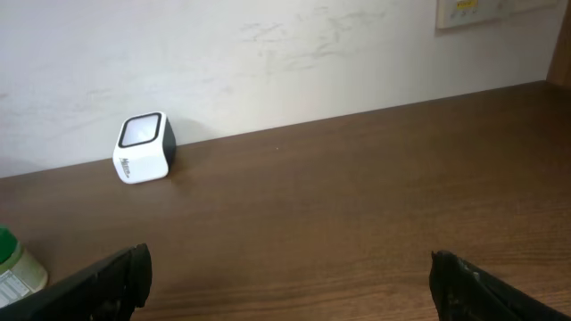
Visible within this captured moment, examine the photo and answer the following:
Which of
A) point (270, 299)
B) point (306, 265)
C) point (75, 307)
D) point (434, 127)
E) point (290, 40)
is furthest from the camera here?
point (290, 40)

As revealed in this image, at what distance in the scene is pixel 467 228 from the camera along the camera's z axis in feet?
1.00

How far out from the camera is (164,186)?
19.40 inches

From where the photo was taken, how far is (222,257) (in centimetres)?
33.0

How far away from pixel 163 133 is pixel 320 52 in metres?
0.33

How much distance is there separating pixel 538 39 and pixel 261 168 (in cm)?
59.9

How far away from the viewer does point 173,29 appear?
527mm

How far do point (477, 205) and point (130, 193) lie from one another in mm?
511

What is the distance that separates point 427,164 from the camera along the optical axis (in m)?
0.42

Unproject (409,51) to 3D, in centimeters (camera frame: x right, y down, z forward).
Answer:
(24.9, -21.2, 56.3)

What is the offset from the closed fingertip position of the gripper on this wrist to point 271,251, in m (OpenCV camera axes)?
(-0.012, 0.068, 0.230)

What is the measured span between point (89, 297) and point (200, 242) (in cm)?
30.0

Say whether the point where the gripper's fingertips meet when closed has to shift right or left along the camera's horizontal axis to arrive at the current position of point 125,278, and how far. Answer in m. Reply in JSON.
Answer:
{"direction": "left", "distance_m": 0.047}

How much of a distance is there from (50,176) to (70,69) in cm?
23.9

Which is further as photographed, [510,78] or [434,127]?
[510,78]

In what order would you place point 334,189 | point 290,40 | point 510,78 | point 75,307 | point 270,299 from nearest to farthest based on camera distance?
point 75,307
point 270,299
point 334,189
point 290,40
point 510,78

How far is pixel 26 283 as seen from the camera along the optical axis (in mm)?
314

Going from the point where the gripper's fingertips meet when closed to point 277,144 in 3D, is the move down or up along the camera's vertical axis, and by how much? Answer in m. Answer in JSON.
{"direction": "up", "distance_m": 0.064}

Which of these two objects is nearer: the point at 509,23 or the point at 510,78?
the point at 509,23

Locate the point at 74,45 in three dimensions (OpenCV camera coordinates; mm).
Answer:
(-389, -214, 534)

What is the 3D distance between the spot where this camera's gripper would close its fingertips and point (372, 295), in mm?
202

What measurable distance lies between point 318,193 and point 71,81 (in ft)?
1.75

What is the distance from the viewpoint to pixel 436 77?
59.0cm

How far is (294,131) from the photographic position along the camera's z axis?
0.59m

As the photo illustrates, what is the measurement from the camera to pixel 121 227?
413 millimetres

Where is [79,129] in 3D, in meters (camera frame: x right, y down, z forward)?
(-0.437, -0.064, 0.618)

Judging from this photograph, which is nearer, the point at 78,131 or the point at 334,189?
the point at 334,189
